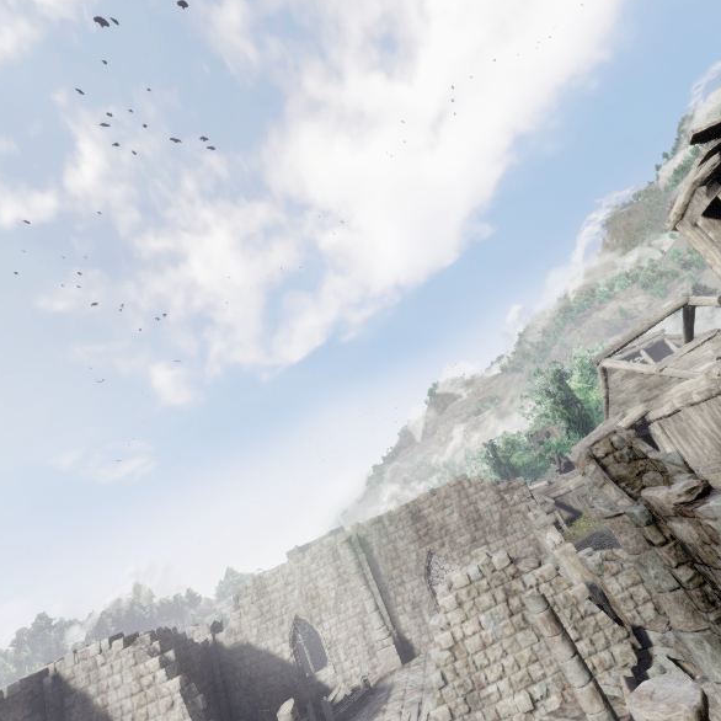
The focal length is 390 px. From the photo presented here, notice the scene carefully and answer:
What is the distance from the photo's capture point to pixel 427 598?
67.9ft

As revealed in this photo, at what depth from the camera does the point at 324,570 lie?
22.1 meters

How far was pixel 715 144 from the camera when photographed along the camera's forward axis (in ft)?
28.8

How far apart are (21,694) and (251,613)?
11131 millimetres

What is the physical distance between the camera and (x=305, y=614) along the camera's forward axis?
21520 mm

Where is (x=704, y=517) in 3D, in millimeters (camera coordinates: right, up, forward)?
(5017, -2310, 5879)

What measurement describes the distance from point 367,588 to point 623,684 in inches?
523

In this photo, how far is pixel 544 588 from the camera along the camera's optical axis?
39.2 feet

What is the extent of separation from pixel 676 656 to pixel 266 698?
20.0m

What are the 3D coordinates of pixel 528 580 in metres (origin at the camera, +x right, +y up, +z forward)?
(5.12, -6.75, 12.08)

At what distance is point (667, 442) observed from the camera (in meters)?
17.2

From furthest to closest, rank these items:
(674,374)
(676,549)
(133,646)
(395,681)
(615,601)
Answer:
1. (395,681)
2. (674,374)
3. (133,646)
4. (615,601)
5. (676,549)

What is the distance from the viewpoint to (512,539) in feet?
68.6

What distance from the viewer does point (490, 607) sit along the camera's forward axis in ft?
39.4

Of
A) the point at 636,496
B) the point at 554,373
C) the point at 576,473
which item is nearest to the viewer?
the point at 636,496

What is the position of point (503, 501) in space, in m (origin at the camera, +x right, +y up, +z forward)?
(7.79, -7.75, 21.62)

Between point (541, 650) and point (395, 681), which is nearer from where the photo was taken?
point (541, 650)

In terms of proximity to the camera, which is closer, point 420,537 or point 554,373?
point 420,537

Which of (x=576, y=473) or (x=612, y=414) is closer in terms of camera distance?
(x=612, y=414)

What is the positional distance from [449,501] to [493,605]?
1010cm

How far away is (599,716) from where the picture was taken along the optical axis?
846cm

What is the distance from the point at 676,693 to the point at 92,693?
59.5 ft

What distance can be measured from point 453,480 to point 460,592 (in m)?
10.3
